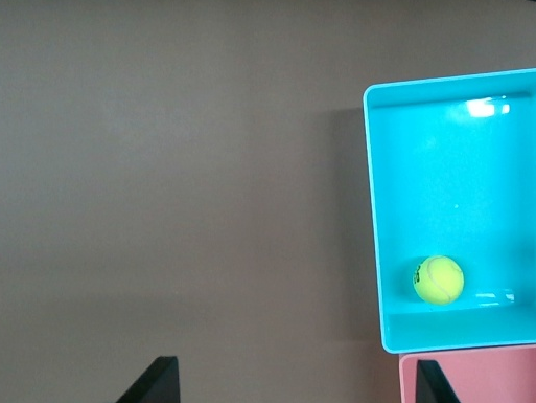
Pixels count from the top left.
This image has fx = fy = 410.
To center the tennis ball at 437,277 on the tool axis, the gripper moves 153 mm right and 52 mm down.
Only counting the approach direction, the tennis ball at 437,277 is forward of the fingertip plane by 344 mm.
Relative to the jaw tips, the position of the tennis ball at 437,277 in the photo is higher.
